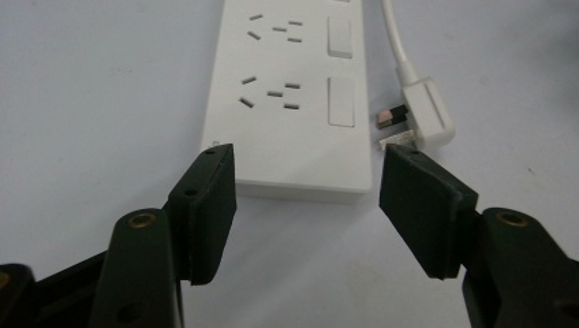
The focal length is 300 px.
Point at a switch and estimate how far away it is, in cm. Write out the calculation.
Position in the image: (340, 85)
Edges: (329, 101), (354, 101)
Size in pixels = 354 - 329 = 25 px
Physical size ≈ 1.3 cm
Distance = focal length · physical size / size in pixels = 300 · 1.3 / 25 = 15.6 cm
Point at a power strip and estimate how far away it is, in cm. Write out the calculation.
Position in the image: (288, 104)
Edges: (209, 101), (366, 101)
Size in pixels = 366 - 209 = 157 px
Physical size ≈ 8.2 cm
Distance = focal length · physical size / size in pixels = 300 · 8.2 / 157 = 15.7 cm
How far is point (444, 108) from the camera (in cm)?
14.9
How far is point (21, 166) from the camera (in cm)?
15.0
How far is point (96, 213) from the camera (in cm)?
14.7
